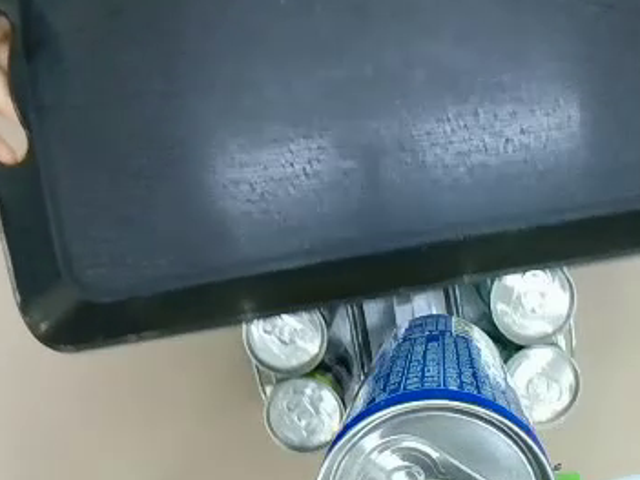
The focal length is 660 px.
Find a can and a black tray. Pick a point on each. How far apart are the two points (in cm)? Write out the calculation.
Can: pixel (533, 300), depth ≈ 37.8 cm
Black tray: pixel (303, 90), depth ≈ 31.1 cm
Gap in the image plane ≈ 16.2 cm
Depth gap = 37.8 - 31.1 = 6.7 cm
Total distance = √(gap in the image plane² + depth gap²) = √(16.2² + 6.7²) = 17.5 cm
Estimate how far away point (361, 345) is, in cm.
43.2
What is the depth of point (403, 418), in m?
0.122
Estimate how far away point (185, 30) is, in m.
0.300
